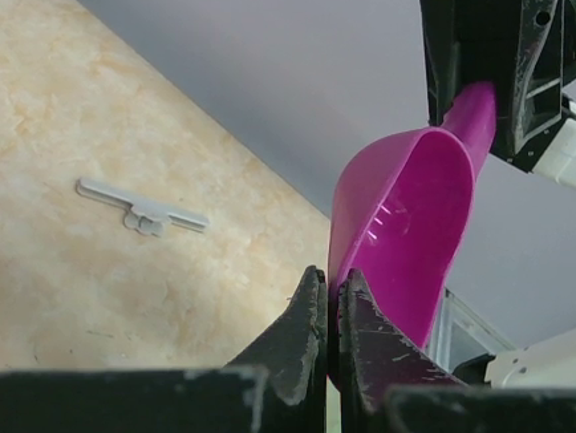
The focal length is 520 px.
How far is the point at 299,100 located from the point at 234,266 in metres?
0.28

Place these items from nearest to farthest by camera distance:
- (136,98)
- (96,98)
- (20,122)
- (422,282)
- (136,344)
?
(422,282) → (136,344) → (20,122) → (96,98) → (136,98)

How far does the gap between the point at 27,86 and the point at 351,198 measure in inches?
21.30

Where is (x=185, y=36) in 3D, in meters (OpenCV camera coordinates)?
(-0.149, -0.263, 0.771)

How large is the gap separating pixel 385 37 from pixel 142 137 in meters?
0.34

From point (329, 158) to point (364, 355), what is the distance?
736 mm

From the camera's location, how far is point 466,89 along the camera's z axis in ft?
0.94

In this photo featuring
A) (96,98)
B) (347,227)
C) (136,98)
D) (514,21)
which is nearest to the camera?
(347,227)

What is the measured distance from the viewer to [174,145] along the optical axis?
682 mm

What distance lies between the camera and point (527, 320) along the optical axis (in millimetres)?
864

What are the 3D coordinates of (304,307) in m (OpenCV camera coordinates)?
(0.004, 0.019, 0.111)

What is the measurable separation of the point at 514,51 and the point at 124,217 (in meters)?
0.43

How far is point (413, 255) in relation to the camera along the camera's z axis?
20.4 centimetres

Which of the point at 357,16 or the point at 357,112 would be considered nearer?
the point at 357,16

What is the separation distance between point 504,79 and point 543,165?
5.87 inches

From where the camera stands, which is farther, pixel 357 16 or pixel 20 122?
pixel 357 16

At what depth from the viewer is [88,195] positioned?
56.0cm

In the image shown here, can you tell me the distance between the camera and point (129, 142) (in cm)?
63.8

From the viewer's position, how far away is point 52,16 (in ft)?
2.23

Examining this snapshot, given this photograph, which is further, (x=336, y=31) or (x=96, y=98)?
(x=336, y=31)

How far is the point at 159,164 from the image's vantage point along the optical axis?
0.65 metres

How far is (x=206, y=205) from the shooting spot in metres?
0.66

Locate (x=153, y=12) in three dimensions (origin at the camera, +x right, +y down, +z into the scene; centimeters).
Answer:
(-19.3, -29.5, 76.5)
